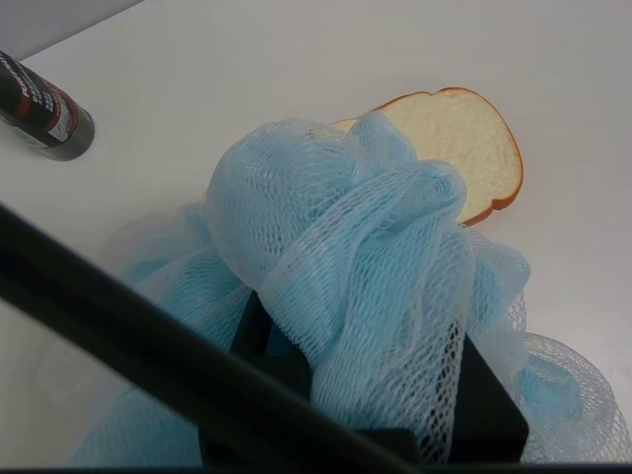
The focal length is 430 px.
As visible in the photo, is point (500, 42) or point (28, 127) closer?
point (28, 127)

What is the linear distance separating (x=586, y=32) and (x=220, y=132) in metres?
0.300

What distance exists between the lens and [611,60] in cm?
33.5

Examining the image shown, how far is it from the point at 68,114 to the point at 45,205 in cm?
8.1

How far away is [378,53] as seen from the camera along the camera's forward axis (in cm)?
34.7

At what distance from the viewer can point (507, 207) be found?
12.35 inches

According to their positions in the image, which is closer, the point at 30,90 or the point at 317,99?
the point at 30,90

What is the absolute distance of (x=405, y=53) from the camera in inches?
13.61

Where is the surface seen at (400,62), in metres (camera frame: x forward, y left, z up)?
(0.344, -0.068, 0.141)

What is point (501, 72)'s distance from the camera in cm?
33.7

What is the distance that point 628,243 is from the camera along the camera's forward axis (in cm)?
30.4

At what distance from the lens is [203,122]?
342 millimetres

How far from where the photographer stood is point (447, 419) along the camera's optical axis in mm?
77

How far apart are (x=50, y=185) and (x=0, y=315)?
0.357 feet

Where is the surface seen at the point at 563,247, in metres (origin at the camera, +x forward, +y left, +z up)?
(0.306, -0.175, -0.008)

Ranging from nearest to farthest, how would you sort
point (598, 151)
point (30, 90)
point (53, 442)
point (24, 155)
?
point (30, 90) < point (53, 442) < point (598, 151) < point (24, 155)

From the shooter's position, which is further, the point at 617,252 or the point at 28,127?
the point at 617,252

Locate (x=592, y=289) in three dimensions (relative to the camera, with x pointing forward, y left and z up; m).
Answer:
(0.299, -0.191, -0.036)

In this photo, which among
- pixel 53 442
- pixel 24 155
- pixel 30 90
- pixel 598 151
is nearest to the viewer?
pixel 30 90

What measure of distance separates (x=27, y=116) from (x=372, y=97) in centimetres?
24.5

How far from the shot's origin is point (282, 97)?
343 mm

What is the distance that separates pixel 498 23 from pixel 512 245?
18.3 cm

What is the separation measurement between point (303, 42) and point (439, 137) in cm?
14.2
